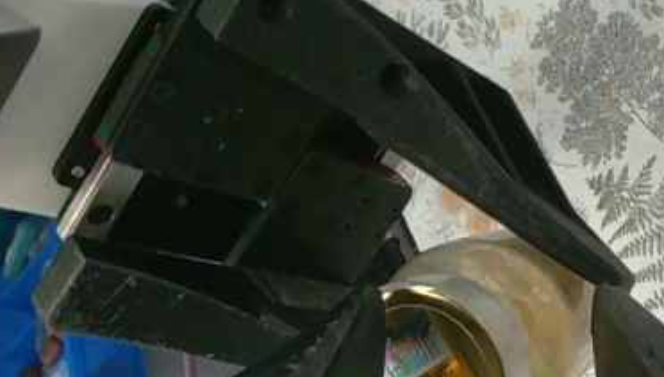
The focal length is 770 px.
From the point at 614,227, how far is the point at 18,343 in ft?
2.585

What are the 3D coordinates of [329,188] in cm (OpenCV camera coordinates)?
(0.0, 0.0, 22.8)

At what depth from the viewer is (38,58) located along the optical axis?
0.183 m

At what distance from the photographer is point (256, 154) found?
0.682ft

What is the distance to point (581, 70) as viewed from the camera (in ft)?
1.800

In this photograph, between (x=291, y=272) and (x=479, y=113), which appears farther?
(x=291, y=272)

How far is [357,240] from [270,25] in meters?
0.093

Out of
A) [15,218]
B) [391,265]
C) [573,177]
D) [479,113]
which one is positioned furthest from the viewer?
[15,218]

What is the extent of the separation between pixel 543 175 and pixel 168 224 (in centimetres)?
10.2

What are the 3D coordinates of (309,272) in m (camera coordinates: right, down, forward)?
(-0.006, 0.026, 0.244)

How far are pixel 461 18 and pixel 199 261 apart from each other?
0.495 meters

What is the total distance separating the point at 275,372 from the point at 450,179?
9.8cm

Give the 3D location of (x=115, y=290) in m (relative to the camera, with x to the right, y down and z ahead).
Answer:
(-0.048, 0.024, 0.191)

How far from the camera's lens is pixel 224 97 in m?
0.194

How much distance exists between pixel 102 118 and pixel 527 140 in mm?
113

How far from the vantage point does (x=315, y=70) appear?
0.179 m

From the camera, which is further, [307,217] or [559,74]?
[559,74]

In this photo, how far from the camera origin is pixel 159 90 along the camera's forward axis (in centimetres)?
18.5

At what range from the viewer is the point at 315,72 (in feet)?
0.589

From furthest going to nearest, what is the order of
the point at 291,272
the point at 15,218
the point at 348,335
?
the point at 15,218 > the point at 291,272 > the point at 348,335

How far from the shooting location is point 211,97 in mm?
192

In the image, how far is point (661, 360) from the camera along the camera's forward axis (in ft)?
0.310

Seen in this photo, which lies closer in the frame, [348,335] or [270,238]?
[348,335]
